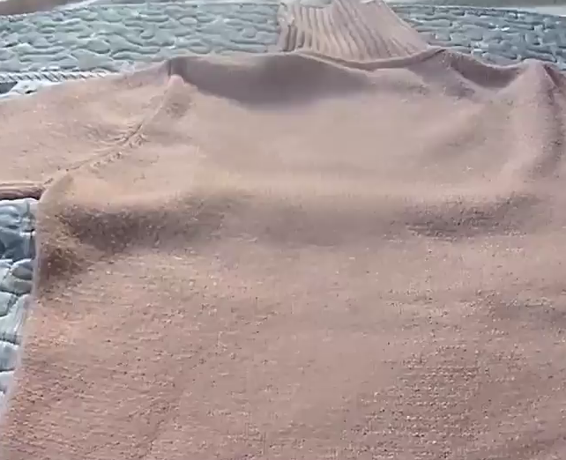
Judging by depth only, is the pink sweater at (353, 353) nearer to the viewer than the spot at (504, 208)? yes
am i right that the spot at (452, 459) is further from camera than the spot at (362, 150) no
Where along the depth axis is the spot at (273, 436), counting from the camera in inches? 8.5
